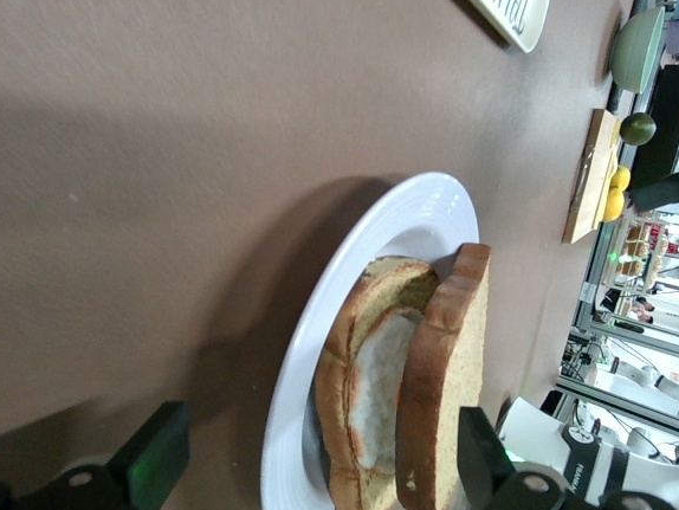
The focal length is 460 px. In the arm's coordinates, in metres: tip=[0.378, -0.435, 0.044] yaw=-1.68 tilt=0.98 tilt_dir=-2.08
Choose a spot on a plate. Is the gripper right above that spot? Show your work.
Plate: at (361, 255)
Spot straight below the gripper: (277, 406)
Offset right in the image ≈ 0.059 m
Offset up in the image ≈ 0.043 m
Image right, in the arm's axes = (cos(yaw), sin(yaw)) = (cos(-1.68), sin(-1.68)) = (-0.109, -0.994)
Image up, in the arm's axes = (-sin(yaw), cos(yaw)) = (0.994, -0.109)
Move = offset right * image right + offset up * image up = 0.059 * (-0.109, -0.994) + 0.043 * (0.994, -0.109) = (0.036, -0.063) m
New position = tip + move = (0.378, -0.435) + (0.036, -0.063) = (0.414, -0.498) m
Distance to move = sqrt(0.036^2 + (-0.063)^2) = 0.073 m
Lined up (within 0.02 m)? 0.073 >= 0.02, so no
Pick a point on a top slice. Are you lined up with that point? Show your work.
Top slice: at (450, 373)
Spot straight below the gripper: (277, 406)
Offset right in the image ≈ 0.071 m
Offset up in the image ≈ -0.012 m (as if seen from straight overhead; perspective puts the point's pixel above the landing spot)
Image right, in the arm's axes = (cos(yaw), sin(yaw)) = (cos(-1.68), sin(-1.68)) = (-0.109, -0.994)
Image up, in the arm's axes = (-sin(yaw), cos(yaw)) = (0.994, -0.109)
Move = offset right * image right + offset up * image up = 0.071 * (-0.109, -0.994) + (-0.012) * (0.994, -0.109) = (-0.020, -0.069) m
New position = tip + move = (0.378, -0.435) + (-0.020, -0.069) = (0.358, -0.504) m
Distance to move = sqrt((-0.020)^2 + (-0.069)^2) = 0.072 m
Lined up (within 0.02 m)? 0.072 >= 0.02, so no
